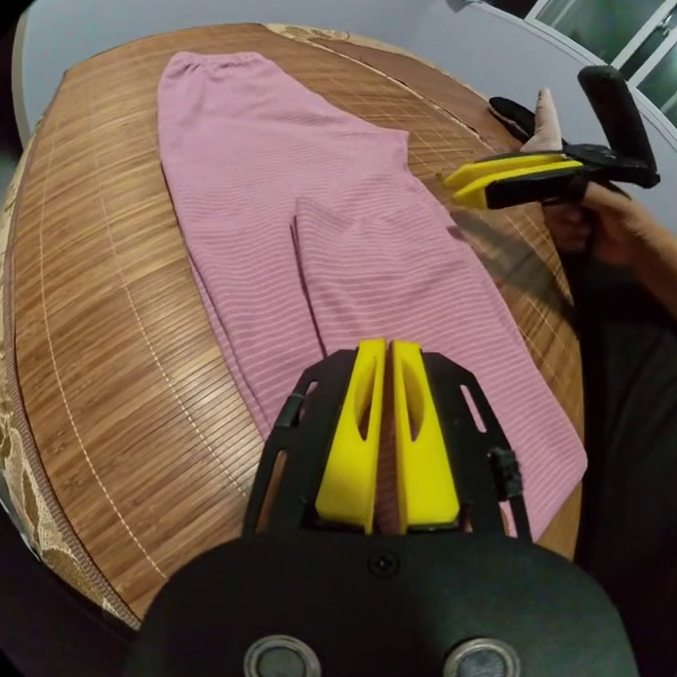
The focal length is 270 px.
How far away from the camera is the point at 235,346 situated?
0.695 ft

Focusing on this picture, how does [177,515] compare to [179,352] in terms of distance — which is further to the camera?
[179,352]

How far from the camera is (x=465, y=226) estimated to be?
378 millimetres

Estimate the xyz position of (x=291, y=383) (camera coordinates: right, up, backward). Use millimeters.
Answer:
(-37, -35, -213)

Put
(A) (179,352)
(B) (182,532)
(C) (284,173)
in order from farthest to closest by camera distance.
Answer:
(C) (284,173)
(A) (179,352)
(B) (182,532)

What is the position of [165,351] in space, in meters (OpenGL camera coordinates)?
(-0.140, -0.009, -0.202)

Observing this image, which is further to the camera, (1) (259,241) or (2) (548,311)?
(2) (548,311)

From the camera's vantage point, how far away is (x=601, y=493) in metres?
0.220

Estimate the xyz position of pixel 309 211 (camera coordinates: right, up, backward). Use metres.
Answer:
(-0.032, 0.130, -0.269)

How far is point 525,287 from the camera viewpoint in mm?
361

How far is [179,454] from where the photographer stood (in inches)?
6.83

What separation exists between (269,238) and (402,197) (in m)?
0.187

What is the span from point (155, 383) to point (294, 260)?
15.8 centimetres

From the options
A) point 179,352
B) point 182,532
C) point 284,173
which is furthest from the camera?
point 284,173

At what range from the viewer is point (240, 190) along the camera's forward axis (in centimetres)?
27.5

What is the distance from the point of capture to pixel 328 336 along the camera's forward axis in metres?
0.224

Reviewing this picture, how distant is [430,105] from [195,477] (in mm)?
1004

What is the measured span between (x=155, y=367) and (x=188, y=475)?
86mm

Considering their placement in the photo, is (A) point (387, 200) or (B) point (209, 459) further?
(A) point (387, 200)

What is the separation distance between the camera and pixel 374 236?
28.6 centimetres

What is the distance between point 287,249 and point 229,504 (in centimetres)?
21.9

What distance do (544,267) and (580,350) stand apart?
0.168 metres

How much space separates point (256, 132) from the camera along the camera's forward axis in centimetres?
32.8
